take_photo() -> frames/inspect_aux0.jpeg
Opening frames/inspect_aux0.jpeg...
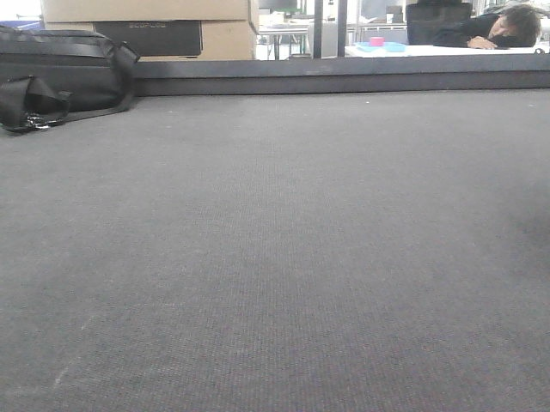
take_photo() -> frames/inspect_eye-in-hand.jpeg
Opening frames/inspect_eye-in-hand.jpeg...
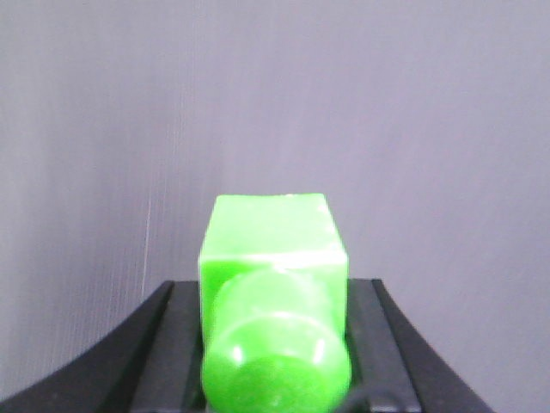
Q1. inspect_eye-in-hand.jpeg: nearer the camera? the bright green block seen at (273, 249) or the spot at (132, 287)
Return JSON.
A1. {"answer": "bright green block seen at (273, 249)"}

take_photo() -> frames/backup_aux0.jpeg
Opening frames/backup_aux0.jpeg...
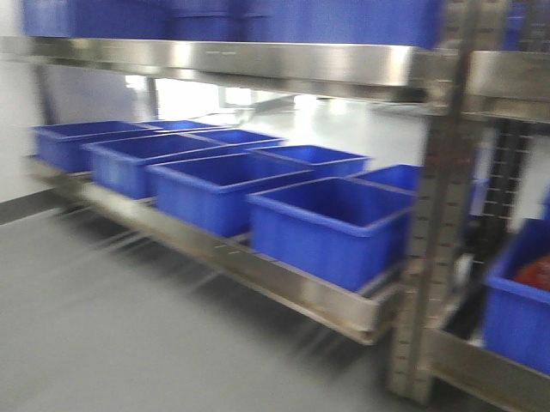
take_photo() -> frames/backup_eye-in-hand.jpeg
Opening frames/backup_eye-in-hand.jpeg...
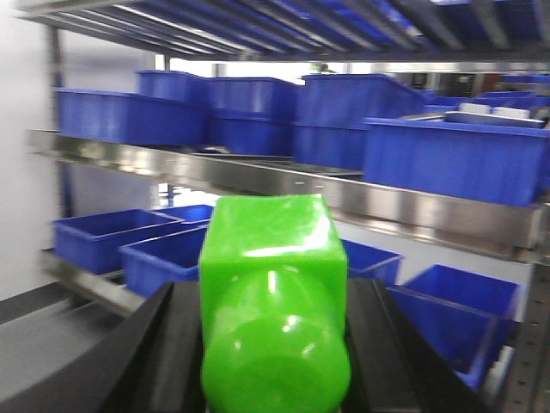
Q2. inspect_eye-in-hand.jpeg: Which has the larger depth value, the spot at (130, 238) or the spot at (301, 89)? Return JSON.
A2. {"answer": "spot at (301, 89)"}

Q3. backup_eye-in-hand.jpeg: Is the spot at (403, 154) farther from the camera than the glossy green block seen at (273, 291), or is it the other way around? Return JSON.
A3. {"answer": "spot at (403, 154)"}

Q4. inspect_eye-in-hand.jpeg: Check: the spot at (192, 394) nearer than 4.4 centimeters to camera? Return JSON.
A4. {"answer": false}

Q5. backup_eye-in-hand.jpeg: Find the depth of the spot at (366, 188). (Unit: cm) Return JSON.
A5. {"answer_cm": 101.5}

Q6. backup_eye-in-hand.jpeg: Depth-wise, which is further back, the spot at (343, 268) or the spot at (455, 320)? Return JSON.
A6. {"answer": "spot at (455, 320)"}

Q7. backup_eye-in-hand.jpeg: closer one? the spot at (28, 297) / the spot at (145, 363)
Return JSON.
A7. {"answer": "spot at (145, 363)"}

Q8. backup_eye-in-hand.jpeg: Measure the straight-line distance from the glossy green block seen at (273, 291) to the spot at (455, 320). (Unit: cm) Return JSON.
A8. {"answer_cm": 149.5}

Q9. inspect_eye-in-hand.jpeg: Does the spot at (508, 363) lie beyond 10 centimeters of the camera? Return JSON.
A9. {"answer": true}

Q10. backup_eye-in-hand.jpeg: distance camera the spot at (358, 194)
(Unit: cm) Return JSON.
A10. {"answer_cm": 103.0}

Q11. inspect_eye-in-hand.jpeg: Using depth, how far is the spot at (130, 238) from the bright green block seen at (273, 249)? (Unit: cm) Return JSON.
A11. {"answer_cm": 21.3}

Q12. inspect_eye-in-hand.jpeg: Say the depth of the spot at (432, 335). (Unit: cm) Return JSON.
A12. {"answer_cm": 25.8}

